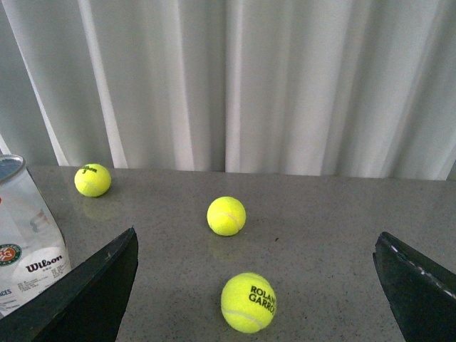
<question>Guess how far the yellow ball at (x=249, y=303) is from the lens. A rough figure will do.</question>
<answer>Around 0.31 m.</answer>
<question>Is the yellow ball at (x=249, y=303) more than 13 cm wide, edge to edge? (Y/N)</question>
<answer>N.</answer>
